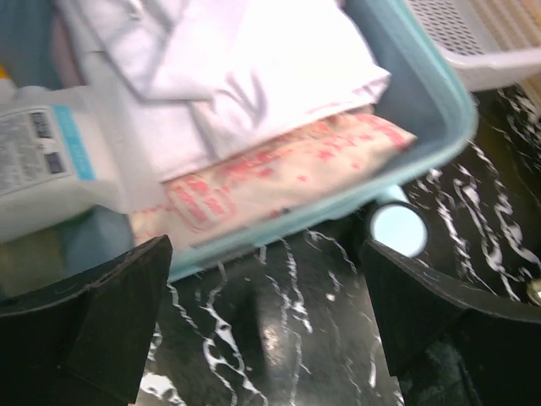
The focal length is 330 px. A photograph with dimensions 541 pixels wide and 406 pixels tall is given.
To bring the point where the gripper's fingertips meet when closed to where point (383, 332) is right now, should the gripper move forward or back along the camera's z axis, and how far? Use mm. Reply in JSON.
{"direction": "back", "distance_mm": 26}

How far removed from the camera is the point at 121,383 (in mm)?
100

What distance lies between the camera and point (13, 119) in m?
0.207

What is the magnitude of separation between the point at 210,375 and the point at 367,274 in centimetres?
17.4

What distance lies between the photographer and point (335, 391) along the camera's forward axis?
0.267 m

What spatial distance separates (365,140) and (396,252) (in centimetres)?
14.8

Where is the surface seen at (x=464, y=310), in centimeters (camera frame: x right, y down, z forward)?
(4.4, 2.4, 7.4)

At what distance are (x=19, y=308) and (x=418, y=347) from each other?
0.332 feet

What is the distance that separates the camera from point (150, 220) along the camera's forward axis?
0.768ft

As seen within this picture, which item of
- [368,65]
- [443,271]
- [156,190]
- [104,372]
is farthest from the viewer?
[443,271]

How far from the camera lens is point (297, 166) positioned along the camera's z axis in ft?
0.816

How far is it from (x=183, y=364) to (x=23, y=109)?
0.690 feet

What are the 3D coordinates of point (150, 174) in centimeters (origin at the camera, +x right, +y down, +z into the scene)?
(-8.9, -2.3, 24.1)

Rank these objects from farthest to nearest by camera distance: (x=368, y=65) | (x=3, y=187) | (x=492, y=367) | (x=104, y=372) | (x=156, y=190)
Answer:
(x=368, y=65)
(x=156, y=190)
(x=3, y=187)
(x=104, y=372)
(x=492, y=367)

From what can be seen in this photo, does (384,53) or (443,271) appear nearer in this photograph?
(384,53)

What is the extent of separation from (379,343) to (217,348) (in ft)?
0.460

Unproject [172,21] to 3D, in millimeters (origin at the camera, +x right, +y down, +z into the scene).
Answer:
(-75, -139, 246)

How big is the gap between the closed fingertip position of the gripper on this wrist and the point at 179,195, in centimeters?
12.2

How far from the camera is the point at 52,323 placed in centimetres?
6.8

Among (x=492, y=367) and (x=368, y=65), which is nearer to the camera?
(x=492, y=367)

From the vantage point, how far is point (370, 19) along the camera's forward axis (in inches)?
11.12

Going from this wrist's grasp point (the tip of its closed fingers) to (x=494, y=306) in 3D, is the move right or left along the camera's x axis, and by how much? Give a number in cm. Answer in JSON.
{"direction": "right", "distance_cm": 5.4}

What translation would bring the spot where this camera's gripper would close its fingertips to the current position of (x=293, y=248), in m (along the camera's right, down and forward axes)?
(0.022, 0.020, 0.156)

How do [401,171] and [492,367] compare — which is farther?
[401,171]

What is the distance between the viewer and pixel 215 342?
0.262 m

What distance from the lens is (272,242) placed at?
0.994 feet

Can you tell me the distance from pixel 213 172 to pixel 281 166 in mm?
53
